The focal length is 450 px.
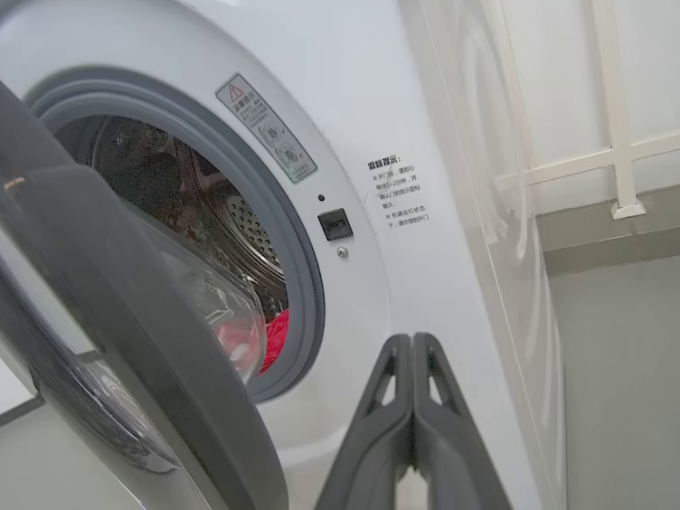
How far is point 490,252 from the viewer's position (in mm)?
348

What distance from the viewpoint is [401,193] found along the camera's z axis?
11.64 inches

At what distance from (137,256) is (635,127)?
1.31 metres

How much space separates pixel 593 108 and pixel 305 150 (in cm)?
108.4

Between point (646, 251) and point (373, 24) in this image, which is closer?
point (373, 24)

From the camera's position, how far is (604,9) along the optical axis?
3.107ft

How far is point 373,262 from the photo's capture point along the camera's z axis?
34.8cm

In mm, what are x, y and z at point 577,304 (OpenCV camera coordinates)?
(540, 109, 945)

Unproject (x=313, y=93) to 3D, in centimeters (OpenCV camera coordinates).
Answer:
(-1.6, -9.9, 29.3)

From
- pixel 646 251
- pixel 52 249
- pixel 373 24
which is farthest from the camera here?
pixel 646 251

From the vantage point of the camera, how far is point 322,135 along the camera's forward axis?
0.991 ft

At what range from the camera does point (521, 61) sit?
1163 millimetres

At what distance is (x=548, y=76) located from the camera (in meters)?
1.15

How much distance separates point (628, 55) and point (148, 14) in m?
1.17

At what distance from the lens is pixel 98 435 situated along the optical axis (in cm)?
50.0

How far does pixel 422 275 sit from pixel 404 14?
0.16 metres

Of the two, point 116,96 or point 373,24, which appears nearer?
point 373,24

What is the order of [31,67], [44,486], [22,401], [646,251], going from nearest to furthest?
[31,67] < [646,251] < [44,486] < [22,401]

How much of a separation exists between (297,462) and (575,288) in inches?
32.60

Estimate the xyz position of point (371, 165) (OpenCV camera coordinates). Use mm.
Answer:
(21, -58, 296)

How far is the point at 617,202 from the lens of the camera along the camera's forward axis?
3.674ft

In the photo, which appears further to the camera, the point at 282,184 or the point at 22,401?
the point at 22,401

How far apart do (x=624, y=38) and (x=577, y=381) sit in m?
0.88
